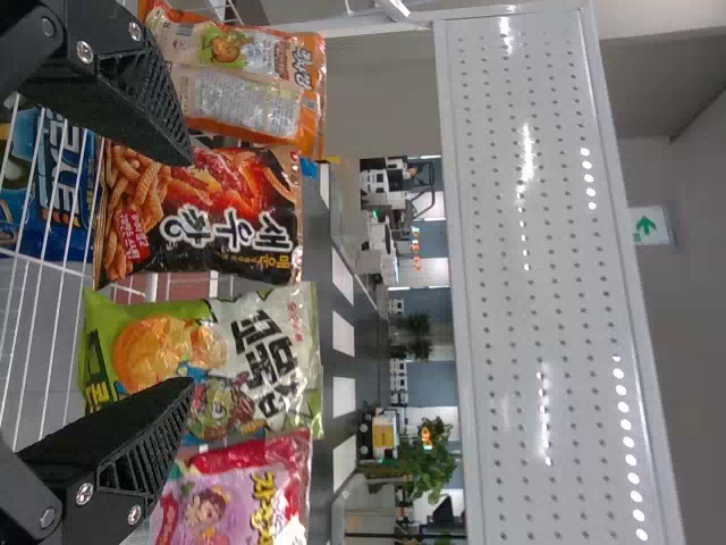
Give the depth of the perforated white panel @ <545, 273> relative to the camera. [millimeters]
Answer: 462 millimetres
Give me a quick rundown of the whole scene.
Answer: The image is turned sideways, with black gripper fingers on the left in front of several snack bags on a white wire rack. A white perforated panel runs down the right-centre of the frame. Behind it is a room with plants, equipment and a green arrow sign on the wall.
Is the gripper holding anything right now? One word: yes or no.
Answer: No
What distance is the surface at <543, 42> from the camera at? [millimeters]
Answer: 524 millimetres
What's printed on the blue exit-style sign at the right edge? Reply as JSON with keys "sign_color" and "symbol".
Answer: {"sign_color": "white and green, not blue", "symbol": "arrow"}
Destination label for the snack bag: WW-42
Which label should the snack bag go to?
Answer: Label WW-42
